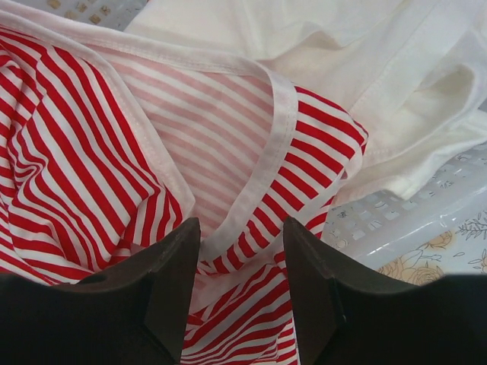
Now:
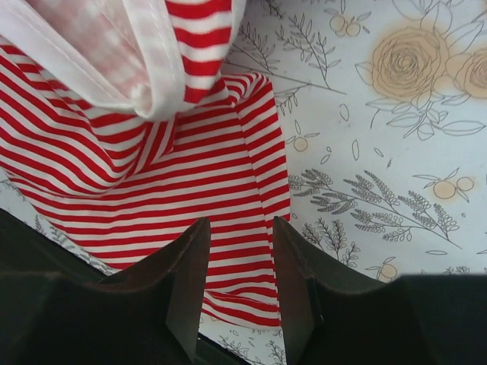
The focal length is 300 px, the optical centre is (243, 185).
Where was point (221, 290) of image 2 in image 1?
out of view
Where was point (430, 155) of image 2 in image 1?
hidden
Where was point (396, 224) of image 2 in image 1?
out of view
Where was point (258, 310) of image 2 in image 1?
out of view
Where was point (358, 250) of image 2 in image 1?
out of view
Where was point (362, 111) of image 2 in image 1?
hidden
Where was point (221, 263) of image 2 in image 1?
out of view
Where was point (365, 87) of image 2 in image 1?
hidden
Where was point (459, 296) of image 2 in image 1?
on the gripper
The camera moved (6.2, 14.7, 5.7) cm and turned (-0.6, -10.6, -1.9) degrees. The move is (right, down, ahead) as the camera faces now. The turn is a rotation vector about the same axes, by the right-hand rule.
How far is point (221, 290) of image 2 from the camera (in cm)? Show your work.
Same point in image 1: out of view, so can't triangulate
Depth by eye ≈ 20.4 cm
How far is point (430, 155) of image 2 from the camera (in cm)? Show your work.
Same point in image 1: hidden, so can't triangulate
Depth by eye ≈ 17.6 cm
